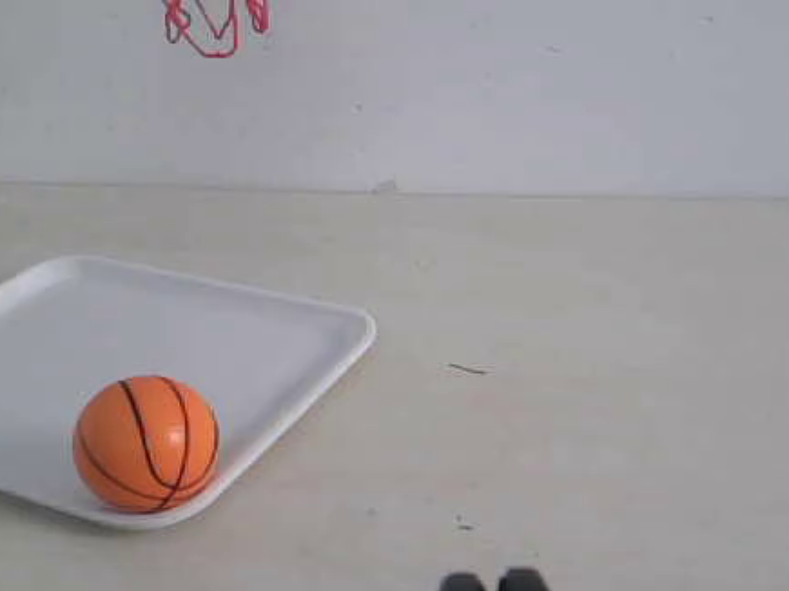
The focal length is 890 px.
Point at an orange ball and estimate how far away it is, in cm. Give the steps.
Pixel: (144, 445)
Edge pixels: (146, 377), (146, 513)
Span in the image = 513 - 377 = 136 px
True span: about 5.8 cm
Distance = focal length * true span / span in the image = 890 * 5.8 / 136 = 38.0 cm
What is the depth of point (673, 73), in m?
0.61
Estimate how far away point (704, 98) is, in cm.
61.1
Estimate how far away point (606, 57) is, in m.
0.61
